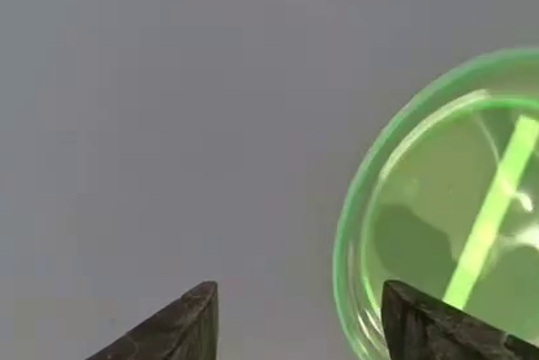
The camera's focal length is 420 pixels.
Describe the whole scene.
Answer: The view looks down at a plain grey surface, which is empty on the left. On the right is a round, translucent green container, partly cut off by the edge of the picture, with a straight bright green strip across it. Two dark gripper fingers reach in from the bottom.
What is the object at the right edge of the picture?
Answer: It is a round, green, see-through container that looks like a bowl or cup.
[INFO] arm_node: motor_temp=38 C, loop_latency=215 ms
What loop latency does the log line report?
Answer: 215 ms
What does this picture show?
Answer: A robot gripper's dark fingers are over a plain grey surface, next to a round green container with a bright green strip in it.
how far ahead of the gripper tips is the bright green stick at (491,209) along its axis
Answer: Estimated 3.0 in.
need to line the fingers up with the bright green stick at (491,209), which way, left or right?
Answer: The answer is right.
